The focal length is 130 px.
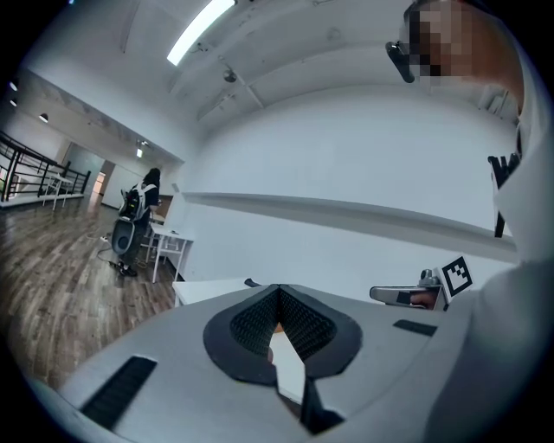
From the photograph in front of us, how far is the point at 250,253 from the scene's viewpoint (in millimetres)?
1226

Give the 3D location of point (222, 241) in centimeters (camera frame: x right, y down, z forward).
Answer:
(-65.4, 24.3, 146.3)

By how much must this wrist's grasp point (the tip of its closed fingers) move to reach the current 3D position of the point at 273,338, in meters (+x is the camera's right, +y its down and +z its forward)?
(-0.024, 0.387, 0.281)

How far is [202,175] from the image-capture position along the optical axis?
1.90 m

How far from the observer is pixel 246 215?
4.562ft

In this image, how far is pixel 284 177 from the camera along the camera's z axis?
1082 millimetres

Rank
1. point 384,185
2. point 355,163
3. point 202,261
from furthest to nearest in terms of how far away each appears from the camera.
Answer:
point 202,261
point 355,163
point 384,185

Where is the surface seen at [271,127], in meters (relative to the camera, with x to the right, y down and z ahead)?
(-0.086, -1.154, 1.403)

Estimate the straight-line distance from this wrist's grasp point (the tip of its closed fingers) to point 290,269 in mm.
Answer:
956

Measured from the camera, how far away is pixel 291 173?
1062 mm

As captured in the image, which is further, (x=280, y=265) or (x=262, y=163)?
(x=262, y=163)

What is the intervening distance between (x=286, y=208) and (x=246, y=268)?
2.291 ft

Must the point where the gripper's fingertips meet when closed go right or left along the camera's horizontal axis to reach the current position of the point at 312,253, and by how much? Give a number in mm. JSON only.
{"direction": "right", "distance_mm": 248}

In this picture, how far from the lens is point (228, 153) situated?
167.8 cm

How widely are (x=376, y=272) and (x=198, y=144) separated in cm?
353.4

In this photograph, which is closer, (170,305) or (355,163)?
(355,163)

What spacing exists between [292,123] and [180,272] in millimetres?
2714

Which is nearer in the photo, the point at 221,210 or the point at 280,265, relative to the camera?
the point at 280,265

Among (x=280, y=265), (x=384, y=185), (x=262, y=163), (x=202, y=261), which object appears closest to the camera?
(x=384, y=185)

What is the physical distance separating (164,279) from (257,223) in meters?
1.80

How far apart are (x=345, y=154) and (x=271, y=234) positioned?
2.985 feet

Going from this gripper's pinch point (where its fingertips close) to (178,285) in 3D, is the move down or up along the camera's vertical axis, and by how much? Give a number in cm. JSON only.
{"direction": "down", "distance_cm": 26.8}

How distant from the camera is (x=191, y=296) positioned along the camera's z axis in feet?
1.59

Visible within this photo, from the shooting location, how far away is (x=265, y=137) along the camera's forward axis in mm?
1395

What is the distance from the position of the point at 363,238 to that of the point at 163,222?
3.52 m

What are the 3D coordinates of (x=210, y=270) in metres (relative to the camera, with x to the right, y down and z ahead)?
(-0.827, 0.603, 1.442)

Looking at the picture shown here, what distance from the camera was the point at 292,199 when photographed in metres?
1.05
